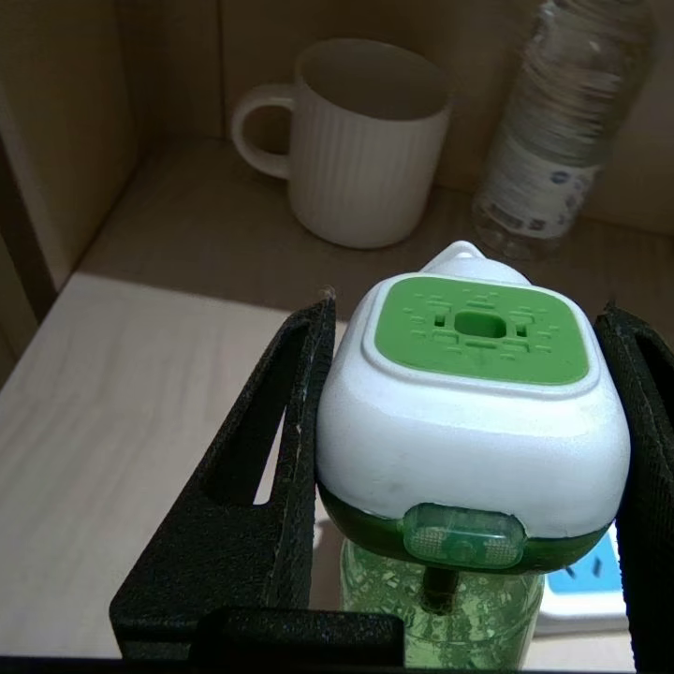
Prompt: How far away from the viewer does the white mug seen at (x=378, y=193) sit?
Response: I'd say 13.9 in.

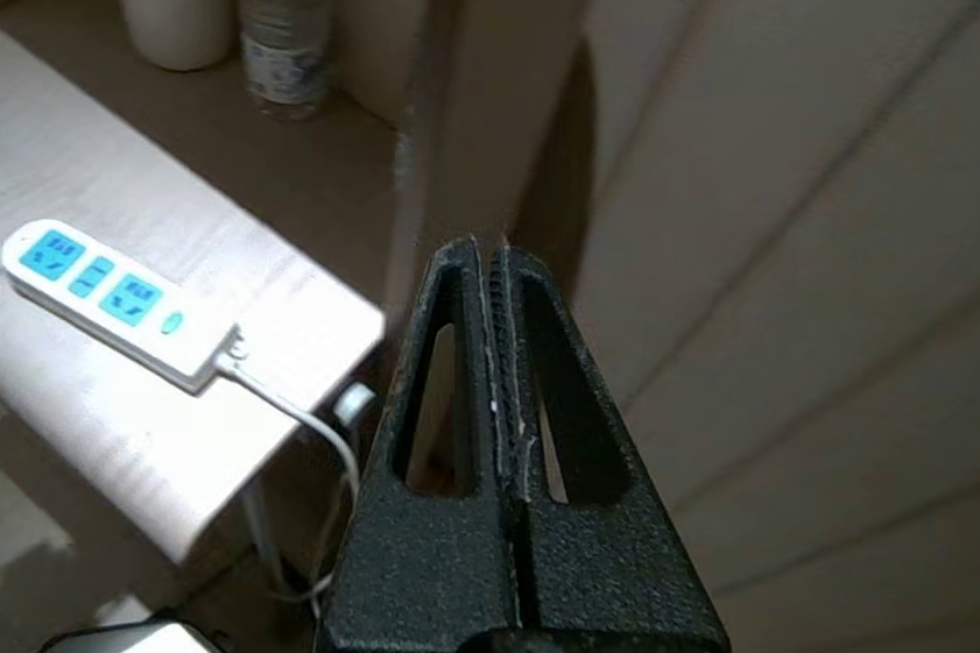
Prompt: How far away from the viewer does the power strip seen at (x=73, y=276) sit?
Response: I'd say 20.4 in.

